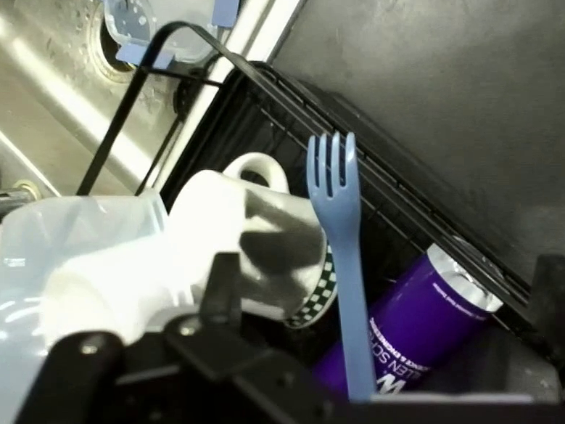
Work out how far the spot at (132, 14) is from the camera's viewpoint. Relative to the camera, the spot at (132, 14) sits at a depth of 0.630 metres.
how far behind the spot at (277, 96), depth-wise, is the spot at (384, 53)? The extra depth of the spot at (384, 53) over the spot at (277, 96) is 0.060 metres.
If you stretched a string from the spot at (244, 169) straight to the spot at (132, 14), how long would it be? The straight-line distance between the spot at (244, 169) and the spot at (132, 14) is 0.377 metres.
